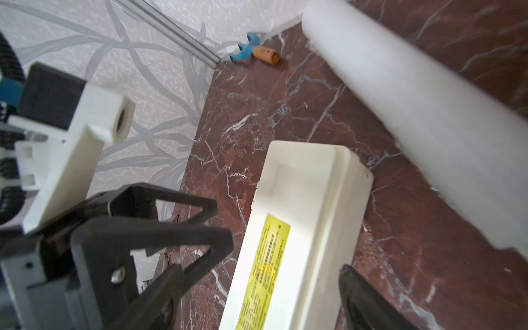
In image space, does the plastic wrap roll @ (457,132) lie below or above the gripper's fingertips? The plastic wrap roll @ (457,132) appears above the gripper's fingertips in the frame.
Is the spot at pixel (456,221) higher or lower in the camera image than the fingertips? The spot at pixel (456,221) is higher in the camera image.
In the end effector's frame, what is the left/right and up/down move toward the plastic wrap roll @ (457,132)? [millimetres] Aligning the claw with the plastic wrap roll @ (457,132) in the tool frame takes 131 mm to the right and 52 mm up.
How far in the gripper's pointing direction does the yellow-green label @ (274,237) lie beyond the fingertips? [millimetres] 58 mm ahead.
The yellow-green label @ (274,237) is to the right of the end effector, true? Yes
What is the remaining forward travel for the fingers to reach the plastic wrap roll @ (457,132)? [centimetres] It's 5.7 cm.
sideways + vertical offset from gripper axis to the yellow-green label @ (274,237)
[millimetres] Aligning the claw with the yellow-green label @ (274,237) in the gripper's own frame takes 13 mm to the right and 38 mm down.
